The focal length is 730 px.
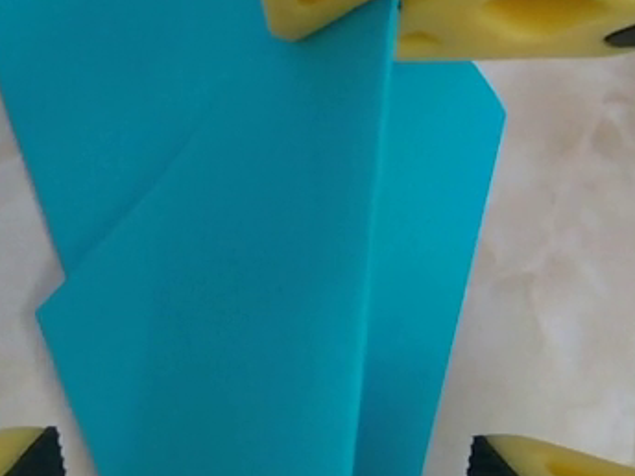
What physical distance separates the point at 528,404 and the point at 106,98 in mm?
94

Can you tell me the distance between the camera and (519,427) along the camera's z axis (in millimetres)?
132

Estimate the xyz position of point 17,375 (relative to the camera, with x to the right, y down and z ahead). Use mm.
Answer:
(-53, 25, 127)

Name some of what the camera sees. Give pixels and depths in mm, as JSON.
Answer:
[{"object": "plane", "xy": [237, 310], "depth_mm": 96}]

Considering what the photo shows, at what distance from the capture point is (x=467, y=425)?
13.1 centimetres

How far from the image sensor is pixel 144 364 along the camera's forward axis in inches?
4.25

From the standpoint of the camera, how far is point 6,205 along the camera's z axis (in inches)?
5.52

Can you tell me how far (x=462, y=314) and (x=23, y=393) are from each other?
8.1 centimetres

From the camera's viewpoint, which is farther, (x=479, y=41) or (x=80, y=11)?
(x=80, y=11)

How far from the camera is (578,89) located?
0.165 metres

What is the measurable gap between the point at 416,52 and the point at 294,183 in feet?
0.071

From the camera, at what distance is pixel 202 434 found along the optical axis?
0.100 m

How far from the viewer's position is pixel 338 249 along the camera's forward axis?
0.084m

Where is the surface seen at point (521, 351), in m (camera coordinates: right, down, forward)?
(0.037, 0.021, 0.138)

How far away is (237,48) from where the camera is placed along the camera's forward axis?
10.6 cm

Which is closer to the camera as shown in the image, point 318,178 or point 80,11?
point 318,178

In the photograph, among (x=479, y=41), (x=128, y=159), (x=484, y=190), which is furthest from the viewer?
(x=484, y=190)

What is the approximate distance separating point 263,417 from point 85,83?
75 mm
